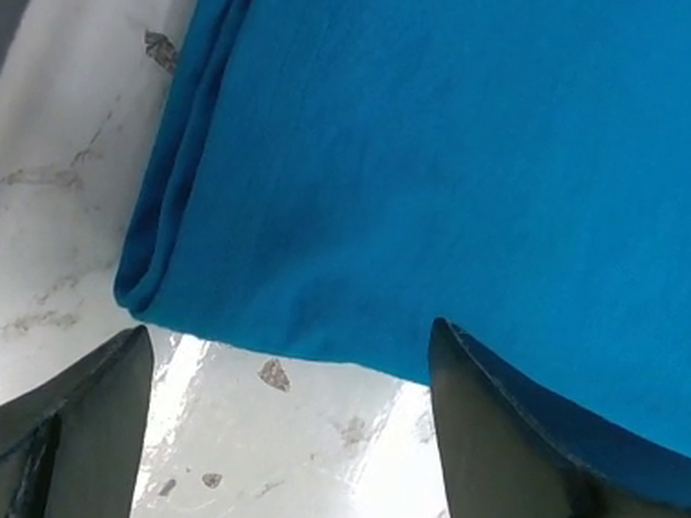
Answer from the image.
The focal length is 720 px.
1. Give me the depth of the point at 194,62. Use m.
0.155 m
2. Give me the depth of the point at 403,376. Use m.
0.198 m
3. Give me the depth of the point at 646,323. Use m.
0.230 m
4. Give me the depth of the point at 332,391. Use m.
0.196 m
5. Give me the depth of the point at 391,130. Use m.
0.177 m
